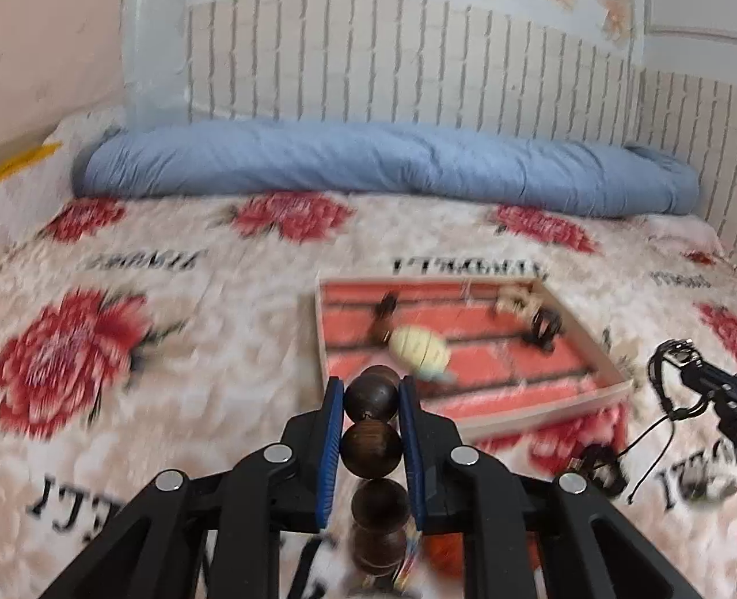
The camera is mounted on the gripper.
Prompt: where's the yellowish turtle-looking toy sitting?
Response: It's in the shallow box with the striped base, near the middle.

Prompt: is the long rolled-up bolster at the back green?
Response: no, it's light blue

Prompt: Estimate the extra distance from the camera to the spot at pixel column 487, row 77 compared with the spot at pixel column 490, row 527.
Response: The spot at pixel column 487, row 77 sits 100.5 centimeters further back.

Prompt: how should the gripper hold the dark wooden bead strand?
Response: Keep a light, steady squeeze on a bead, since the round polished surface could slip out of the jaws.

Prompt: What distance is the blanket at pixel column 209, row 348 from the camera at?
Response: About 36.6 centimeters from the camera.

